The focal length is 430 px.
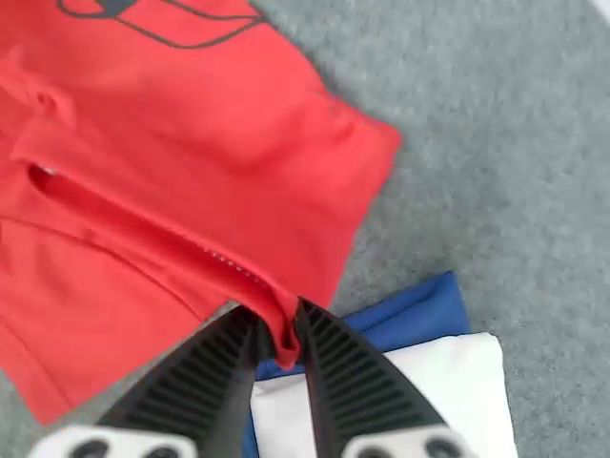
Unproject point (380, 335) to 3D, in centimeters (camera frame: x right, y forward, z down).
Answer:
(5.1, 27.9, 7.1)

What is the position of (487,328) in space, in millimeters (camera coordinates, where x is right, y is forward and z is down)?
(139, 325, 77)

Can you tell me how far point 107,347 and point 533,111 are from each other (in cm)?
31.3

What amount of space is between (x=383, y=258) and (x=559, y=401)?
0.679 feet

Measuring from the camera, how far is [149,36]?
0.719ft

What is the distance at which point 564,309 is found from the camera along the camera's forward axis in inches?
13.50

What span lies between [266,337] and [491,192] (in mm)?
241

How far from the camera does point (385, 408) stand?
0.283ft

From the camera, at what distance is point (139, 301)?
0.746 feet

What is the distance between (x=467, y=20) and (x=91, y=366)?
12.07 inches

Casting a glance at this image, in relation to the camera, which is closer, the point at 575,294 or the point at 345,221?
the point at 345,221

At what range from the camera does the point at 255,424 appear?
9.57 inches

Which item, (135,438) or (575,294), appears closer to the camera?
(135,438)

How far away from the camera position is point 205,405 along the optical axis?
0.089 metres

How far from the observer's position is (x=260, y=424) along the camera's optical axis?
0.242 m

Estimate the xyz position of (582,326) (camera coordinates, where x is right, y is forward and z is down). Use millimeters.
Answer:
(227, 351, 82)

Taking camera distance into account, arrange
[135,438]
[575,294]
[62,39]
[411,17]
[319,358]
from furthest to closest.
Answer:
[575,294]
[411,17]
[62,39]
[319,358]
[135,438]

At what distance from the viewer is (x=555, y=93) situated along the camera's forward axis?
31.1 centimetres

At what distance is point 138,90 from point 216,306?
11.8cm

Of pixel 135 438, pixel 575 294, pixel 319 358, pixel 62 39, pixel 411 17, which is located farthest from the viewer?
pixel 575 294

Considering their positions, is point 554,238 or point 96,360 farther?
point 554,238

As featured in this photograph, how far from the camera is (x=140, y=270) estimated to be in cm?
22.5

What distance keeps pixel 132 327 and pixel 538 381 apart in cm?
30.9
